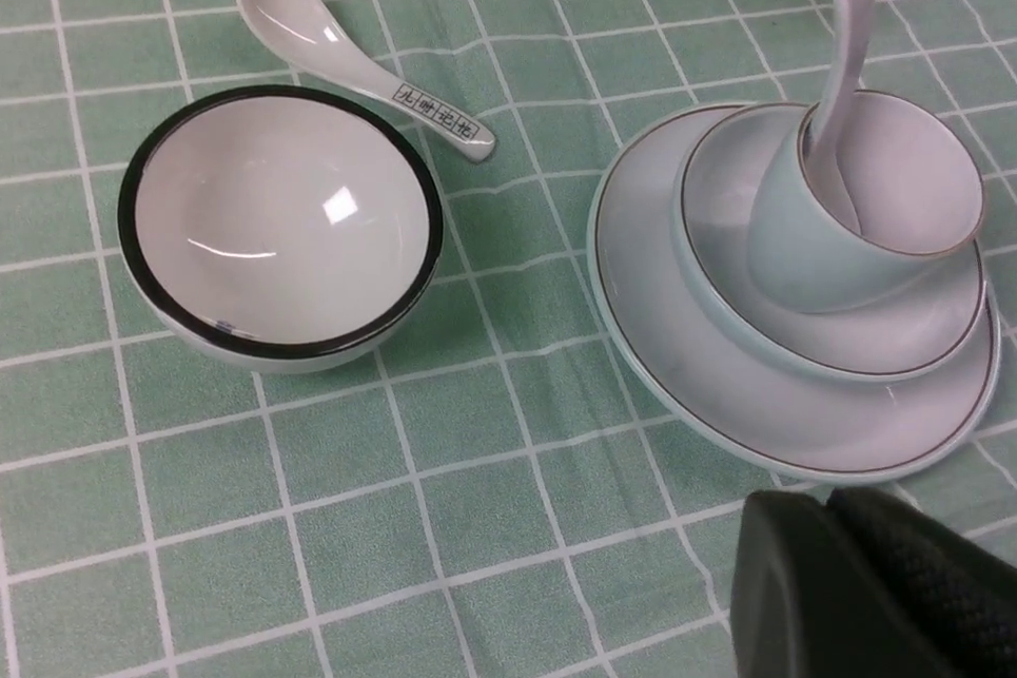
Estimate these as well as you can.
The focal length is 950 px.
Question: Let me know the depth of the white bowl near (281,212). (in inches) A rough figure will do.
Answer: 14 in.

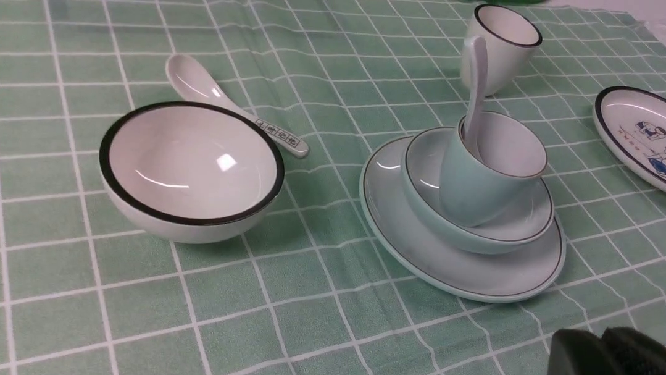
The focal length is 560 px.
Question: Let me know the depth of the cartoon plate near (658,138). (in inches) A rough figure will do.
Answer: 27 in.

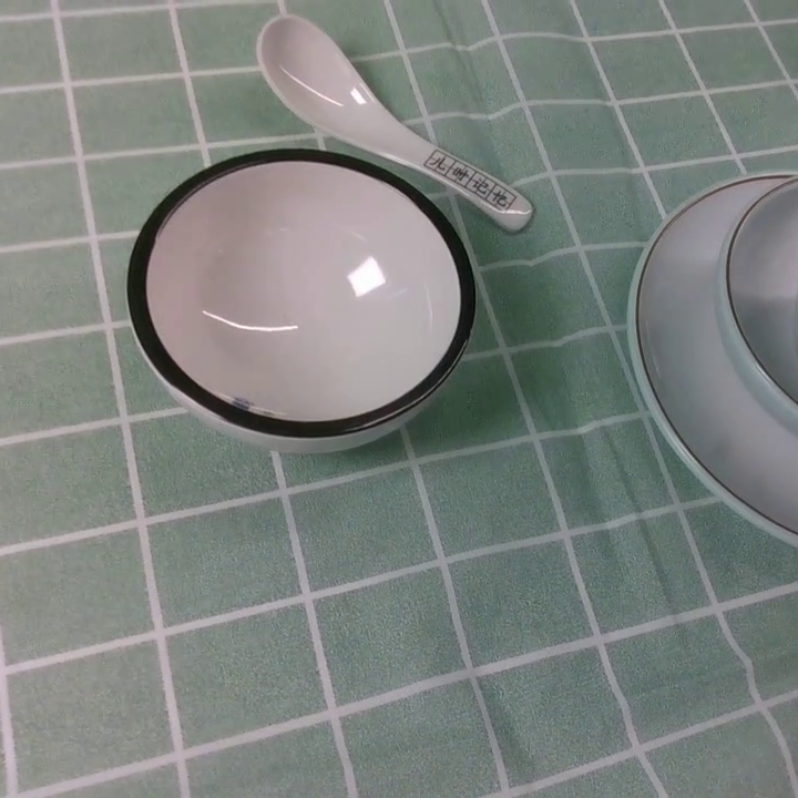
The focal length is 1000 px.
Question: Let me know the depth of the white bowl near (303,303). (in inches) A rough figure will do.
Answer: 14 in.

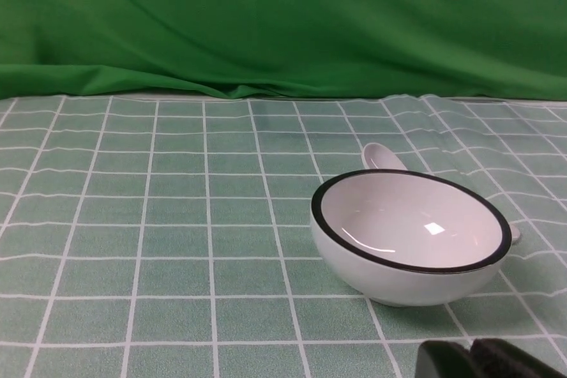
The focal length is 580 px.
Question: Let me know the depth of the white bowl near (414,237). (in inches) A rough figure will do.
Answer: 14 in.

